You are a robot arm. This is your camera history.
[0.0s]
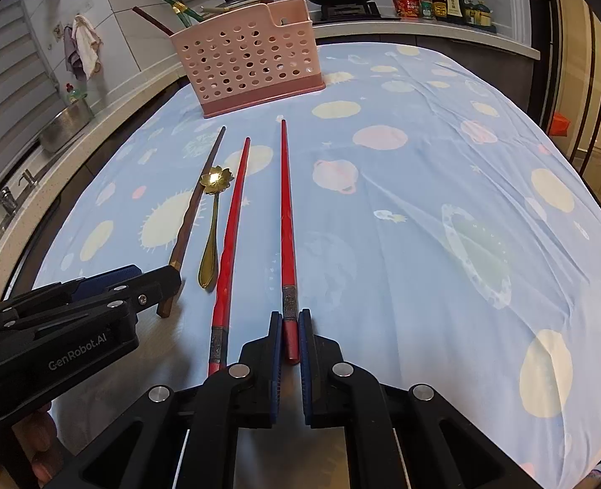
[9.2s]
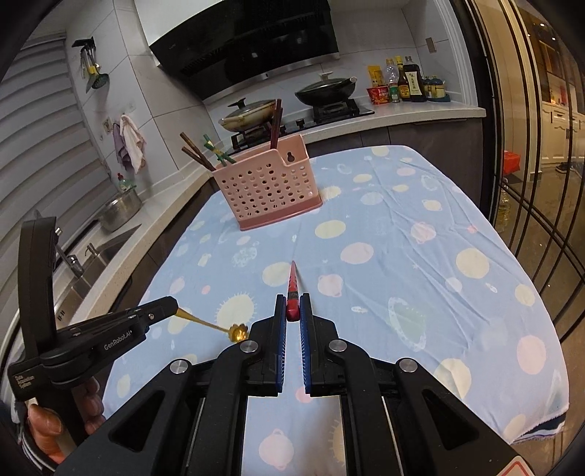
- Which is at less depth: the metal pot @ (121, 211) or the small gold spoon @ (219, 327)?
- The small gold spoon is closer to the camera.
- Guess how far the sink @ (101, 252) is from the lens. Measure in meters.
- Somewhere near 0.707m.
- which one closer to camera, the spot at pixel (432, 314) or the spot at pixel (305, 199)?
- The spot at pixel (432, 314) is in front.
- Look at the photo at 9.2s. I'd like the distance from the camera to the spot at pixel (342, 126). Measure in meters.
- I'd say 0.771m.
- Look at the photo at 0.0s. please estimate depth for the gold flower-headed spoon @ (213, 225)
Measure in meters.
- I'd estimate 0.180m.
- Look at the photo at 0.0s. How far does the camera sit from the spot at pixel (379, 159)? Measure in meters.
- The depth is 0.189m.
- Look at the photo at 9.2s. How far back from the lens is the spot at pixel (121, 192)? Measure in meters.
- About 0.996m from the camera.
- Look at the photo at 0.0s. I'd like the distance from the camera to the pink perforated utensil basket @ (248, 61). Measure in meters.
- Somewhere near 0.275m.
